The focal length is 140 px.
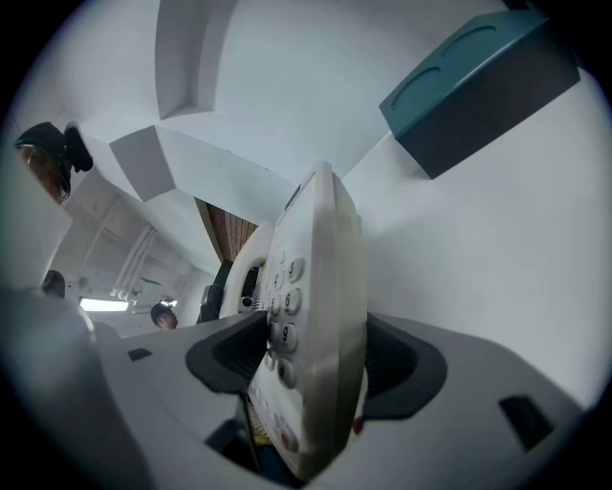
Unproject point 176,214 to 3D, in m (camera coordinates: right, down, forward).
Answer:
(-1.206, -0.259, 1.054)

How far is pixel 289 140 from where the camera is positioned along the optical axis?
33.0cm

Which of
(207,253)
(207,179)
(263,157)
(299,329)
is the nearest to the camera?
(299,329)

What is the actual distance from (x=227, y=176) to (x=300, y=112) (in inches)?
14.30

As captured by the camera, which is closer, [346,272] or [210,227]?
[346,272]

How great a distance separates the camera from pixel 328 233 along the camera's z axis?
0.274ft

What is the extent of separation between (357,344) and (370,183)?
0.260 metres

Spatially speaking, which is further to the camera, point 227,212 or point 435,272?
point 227,212

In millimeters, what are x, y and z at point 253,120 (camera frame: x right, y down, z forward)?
(-137, -316, 293)

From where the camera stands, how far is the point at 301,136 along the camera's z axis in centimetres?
31.5

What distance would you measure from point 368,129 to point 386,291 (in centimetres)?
33.1

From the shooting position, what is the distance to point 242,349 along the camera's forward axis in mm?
62

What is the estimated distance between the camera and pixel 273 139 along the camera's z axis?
0.336 metres

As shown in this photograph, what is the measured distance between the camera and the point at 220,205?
2.144 ft

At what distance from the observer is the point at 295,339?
64 mm

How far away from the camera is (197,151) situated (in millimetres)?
393

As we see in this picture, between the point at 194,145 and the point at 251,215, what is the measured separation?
1.259 feet

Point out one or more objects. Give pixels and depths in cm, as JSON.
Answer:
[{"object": "telephone", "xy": [329, 278], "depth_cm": 7.1}]
